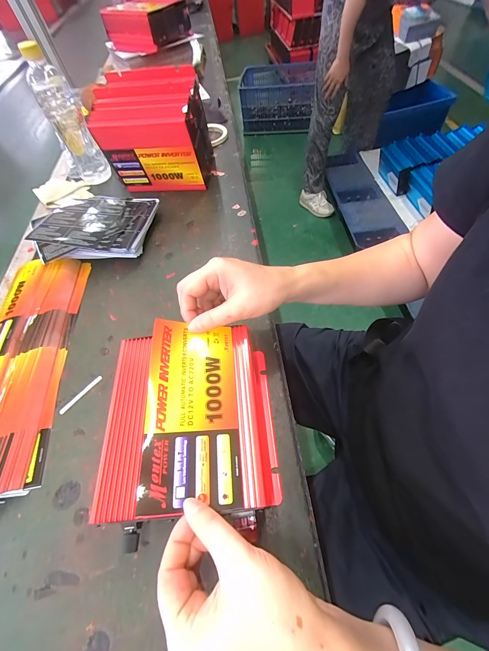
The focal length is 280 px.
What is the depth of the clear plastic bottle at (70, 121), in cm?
53.2
